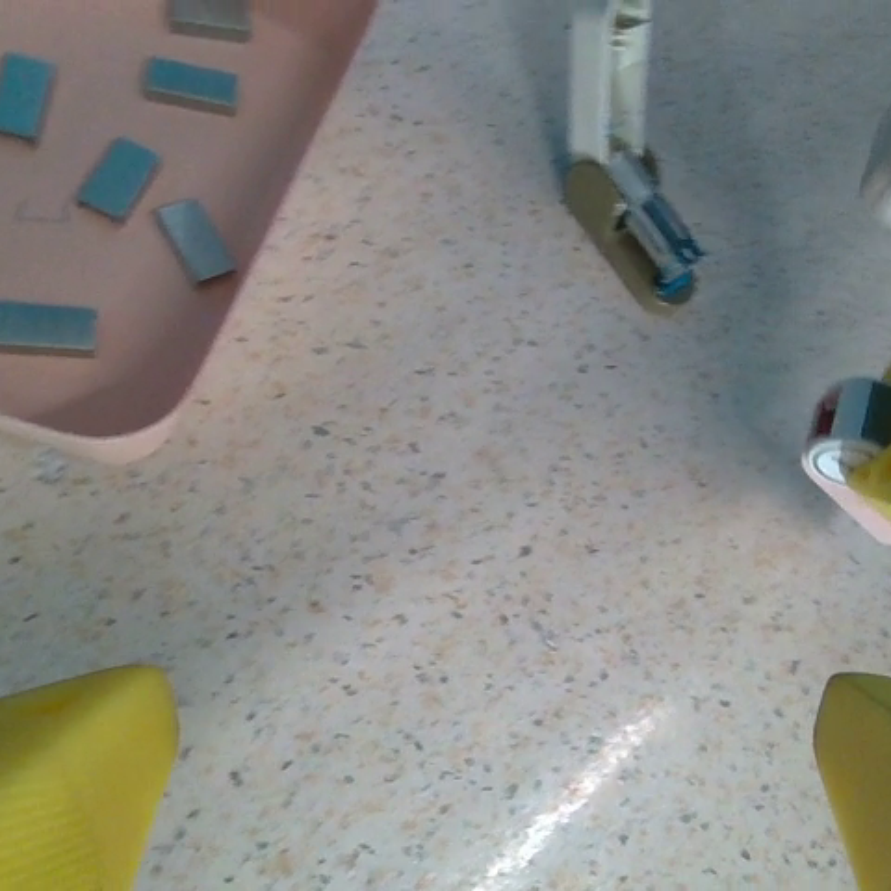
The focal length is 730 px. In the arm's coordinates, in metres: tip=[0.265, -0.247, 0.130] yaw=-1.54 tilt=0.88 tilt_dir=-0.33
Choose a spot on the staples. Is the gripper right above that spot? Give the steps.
Staples: at (39, 329)
Going straight down, the gripper lands at: (324, 702)
Error right in the picture ≈ -0.085 m
Error up in the picture ≈ 0.094 m
Picture right, in the arm's axes = (cos(yaw), sin(yaw)) = (cos(-1.54), sin(-1.54)) = (0.031, -1.000)
Picture up, in the arm's axes = (-sin(yaw), cos(yaw)) = (1.000, 0.031)
Move = error right × picture right + error up × picture up = -0.085 × (0.031, -1.000) + 0.094 × (1.000, 0.031) = (0.091, 0.088) m
Target = tip + move = (0.265, -0.247) + (0.091, 0.088) = (0.356, -0.159) m
Length of the move = √(0.091² + 0.088²) = 0.127 m
Lined up (within 0.02 m)? 0.127 ≥ 0.02, so no
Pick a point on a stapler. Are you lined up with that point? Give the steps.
Stapler: at (632, 231)
Going straight down, the gripper lands at: (324, 702)
Error right in the picture ≈ 0.098 m
Error up in the picture ≈ 0.167 m
Picture right, in the arm's axes = (cos(yaw), sin(yaw)) = (cos(-1.54), sin(-1.54)) = (0.031, -1.000)
Picture up, in the arm's axes = (-sin(yaw), cos(yaw)) = (1.000, 0.031)
Move = error right × picture right + error up × picture up = 0.098 × (0.031, -1.000) + 0.167 × (1.000, 0.031) = (0.170, -0.093) m
Target = tip + move = (0.265, -0.247) + (0.170, -0.093) = (0.435, -0.340) m
Length of the move = √(0.170² + (-0.093)²) = 0.194 m
Lined up (within 0.02 m)? 0.194 ≥ 0.02, so no
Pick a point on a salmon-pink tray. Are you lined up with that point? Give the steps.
Salmon-pink tray: at (270, 112)
Going straight down, the gripper lands at: (324, 702)
Error right in the picture ≈ -0.034 m
Error up in the picture ≈ 0.185 m
Picture right, in the arm's axes = (cos(yaw), sin(yaw)) = (cos(-1.54), sin(-1.54)) = (0.031, -1.000)
Picture up, in the arm's axes = (-sin(yaw), cos(yaw)) = (1.000, 0.031)
Move = error right × picture right + error up × picture up = -0.034 × (0.031, -1.000) + 0.185 × (1.000, 0.031) = (0.184, 0.040) m
Target = tip + move = (0.265, -0.247) + (0.184, 0.040) = (0.449, -0.207) m
Length of the move = √(0.184² + 0.040²) = 0.188 m
Lined up (within 0.02 m)? 0.188 ≥ 0.02, so no
